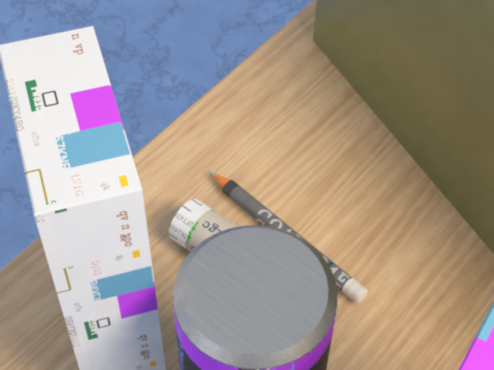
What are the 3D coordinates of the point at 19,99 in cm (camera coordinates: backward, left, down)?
(-37.1, 8.7, -3.3)

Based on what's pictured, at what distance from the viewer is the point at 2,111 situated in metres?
1.468

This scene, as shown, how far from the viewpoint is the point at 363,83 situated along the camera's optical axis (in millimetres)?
597

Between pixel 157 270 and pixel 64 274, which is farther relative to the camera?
pixel 157 270

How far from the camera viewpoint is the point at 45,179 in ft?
1.144

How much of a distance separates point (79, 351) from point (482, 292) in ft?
0.736

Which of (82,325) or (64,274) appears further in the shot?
(82,325)

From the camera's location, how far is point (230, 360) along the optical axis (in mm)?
369

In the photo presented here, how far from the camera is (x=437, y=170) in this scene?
1.834 ft

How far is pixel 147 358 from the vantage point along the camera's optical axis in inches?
17.76

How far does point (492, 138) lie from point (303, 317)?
173mm

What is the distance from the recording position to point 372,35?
0.563m

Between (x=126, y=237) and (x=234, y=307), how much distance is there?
5.1cm

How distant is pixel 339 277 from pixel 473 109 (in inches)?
4.47

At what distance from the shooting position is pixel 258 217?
54.4 cm

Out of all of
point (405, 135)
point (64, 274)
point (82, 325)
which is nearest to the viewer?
point (64, 274)

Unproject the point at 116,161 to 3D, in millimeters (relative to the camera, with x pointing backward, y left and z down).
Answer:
(-354, 47, -9)

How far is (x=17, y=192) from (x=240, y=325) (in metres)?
1.056

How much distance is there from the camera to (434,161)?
0.557 m

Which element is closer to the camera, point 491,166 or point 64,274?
point 64,274

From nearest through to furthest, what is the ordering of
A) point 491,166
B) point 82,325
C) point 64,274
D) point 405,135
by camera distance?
point 64,274 → point 82,325 → point 491,166 → point 405,135

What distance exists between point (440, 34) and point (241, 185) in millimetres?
146

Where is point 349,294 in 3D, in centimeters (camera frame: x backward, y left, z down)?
(-51.7, -5.5, 5.9)
